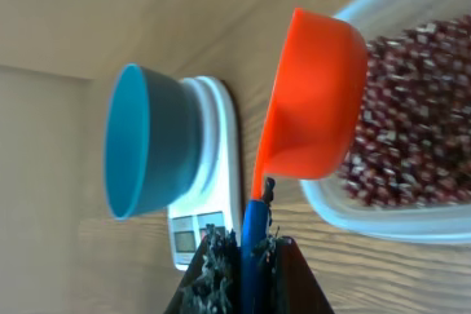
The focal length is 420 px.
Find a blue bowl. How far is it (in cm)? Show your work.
Pixel: (153, 125)
Opposite edges: (149, 211), (156, 73)
Apparent size = sqrt((156 - 149)^2 + (211 - 73)^2) = 138 px
Actual size: about 13.8 cm
Depth = focal length * actual size / apparent size = 420 * 13.8 / 138 = 42.0 cm
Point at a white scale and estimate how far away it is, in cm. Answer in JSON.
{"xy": [207, 204], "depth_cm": 44.3}
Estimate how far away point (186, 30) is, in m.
0.613
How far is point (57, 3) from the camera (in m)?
0.760
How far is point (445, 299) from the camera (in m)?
0.238
